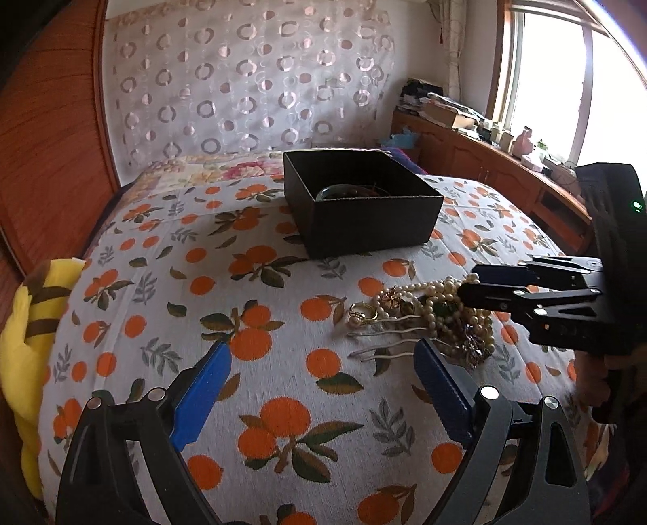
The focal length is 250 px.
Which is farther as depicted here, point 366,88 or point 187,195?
point 366,88

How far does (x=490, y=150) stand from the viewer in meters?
1.099

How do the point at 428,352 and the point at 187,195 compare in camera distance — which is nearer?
the point at 428,352

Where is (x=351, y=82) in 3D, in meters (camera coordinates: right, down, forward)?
(0.228, -1.575, 1.583)

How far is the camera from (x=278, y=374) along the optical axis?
14.0 centimetres

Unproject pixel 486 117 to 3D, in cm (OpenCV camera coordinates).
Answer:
(128.3, -124.0, 134.8)

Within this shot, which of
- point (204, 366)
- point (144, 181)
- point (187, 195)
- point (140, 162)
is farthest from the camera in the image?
point (140, 162)

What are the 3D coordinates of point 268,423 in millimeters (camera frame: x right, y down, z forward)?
(-30, 82, 117)

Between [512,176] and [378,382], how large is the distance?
1486mm

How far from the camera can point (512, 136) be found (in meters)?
1.103

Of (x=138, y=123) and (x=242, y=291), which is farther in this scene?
(x=138, y=123)

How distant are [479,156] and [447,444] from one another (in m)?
1.644

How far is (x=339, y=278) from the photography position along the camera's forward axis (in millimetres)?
202

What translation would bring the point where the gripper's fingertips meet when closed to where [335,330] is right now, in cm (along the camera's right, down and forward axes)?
(0.9, 0.3, 3.5)

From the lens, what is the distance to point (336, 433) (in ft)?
0.381

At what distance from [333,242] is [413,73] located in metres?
2.404

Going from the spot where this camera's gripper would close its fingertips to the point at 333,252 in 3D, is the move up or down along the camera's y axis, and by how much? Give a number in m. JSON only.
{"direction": "up", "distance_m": 0.054}

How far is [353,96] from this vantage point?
167.1 cm

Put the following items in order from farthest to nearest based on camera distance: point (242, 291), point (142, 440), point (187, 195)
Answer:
point (187, 195), point (242, 291), point (142, 440)

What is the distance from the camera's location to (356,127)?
1.871 meters

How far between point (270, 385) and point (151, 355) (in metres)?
0.088

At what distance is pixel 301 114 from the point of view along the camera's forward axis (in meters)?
1.711

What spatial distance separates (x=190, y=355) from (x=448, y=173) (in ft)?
6.034

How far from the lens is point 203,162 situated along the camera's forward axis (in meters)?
1.082

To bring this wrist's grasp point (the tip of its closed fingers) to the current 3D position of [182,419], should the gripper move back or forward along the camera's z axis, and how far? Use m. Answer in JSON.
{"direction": "back", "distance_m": 0.070}

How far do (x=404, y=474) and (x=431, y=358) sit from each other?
0.074 m

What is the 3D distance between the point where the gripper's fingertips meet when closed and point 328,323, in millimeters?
39
